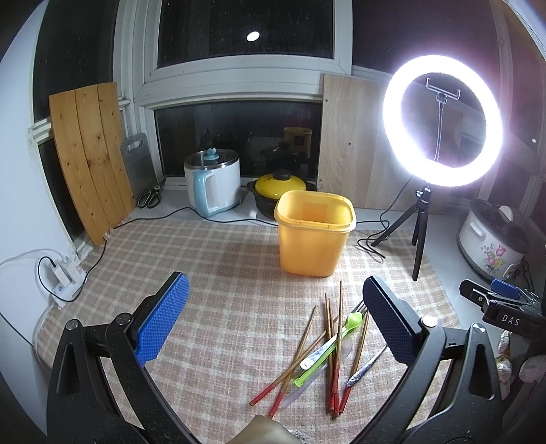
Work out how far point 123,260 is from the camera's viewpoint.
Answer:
Roughly 42 cm.
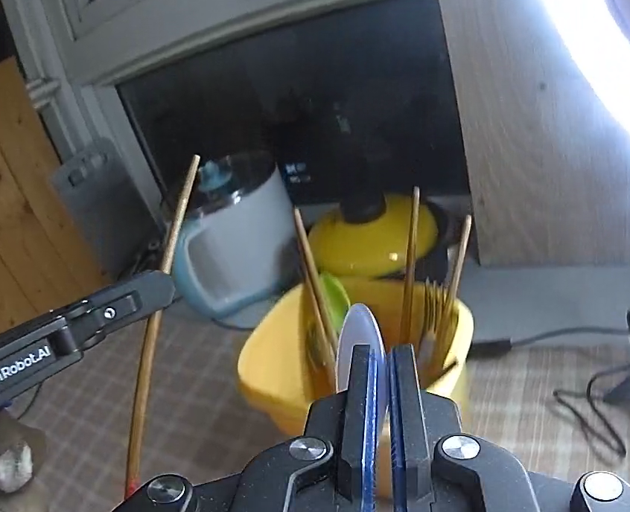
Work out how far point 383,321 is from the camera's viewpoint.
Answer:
Roughly 33 cm.
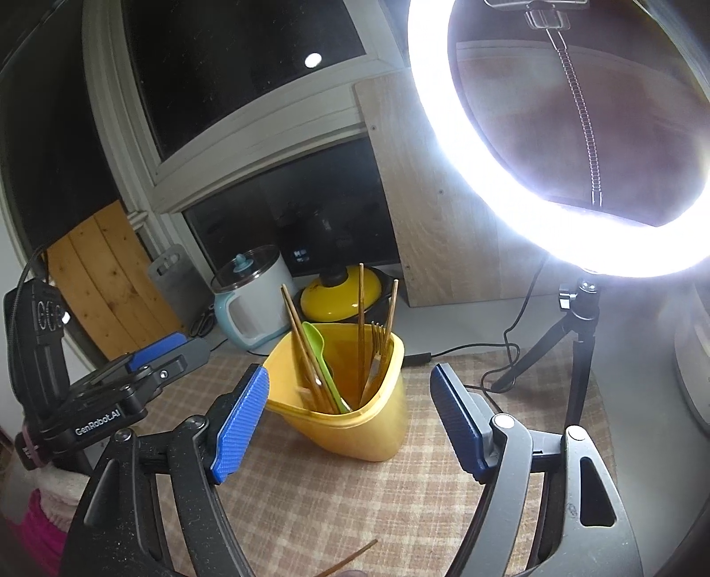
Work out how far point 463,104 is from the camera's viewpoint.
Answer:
Roughly 15 cm.
